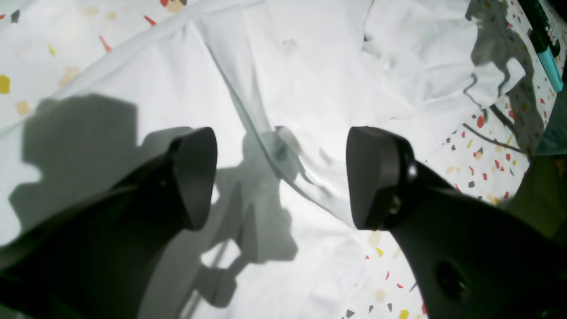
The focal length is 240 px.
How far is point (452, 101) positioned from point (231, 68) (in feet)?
0.70

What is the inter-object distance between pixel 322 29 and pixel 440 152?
15.5 centimetres

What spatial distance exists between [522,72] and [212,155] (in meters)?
0.38

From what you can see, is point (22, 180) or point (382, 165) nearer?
point (382, 165)

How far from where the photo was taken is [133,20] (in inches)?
5.85

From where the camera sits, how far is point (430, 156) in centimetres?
22.4

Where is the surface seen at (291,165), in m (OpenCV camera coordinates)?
(0.003, 0.002, 0.176)

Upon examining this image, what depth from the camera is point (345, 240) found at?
7.45 inches

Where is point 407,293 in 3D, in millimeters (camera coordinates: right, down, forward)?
(103, 114, 208)

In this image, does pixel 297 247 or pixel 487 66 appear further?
pixel 487 66

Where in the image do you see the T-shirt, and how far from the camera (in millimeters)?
(283, 89), 178 millimeters

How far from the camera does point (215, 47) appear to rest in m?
0.16

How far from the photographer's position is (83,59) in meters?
0.14

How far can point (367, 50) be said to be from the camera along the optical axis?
206 millimetres

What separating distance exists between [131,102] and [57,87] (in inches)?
1.47

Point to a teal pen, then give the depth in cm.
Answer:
(547, 58), 32.8 cm

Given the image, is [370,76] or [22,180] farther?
[370,76]

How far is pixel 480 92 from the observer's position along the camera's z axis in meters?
0.25

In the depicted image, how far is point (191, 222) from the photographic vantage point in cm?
8.6
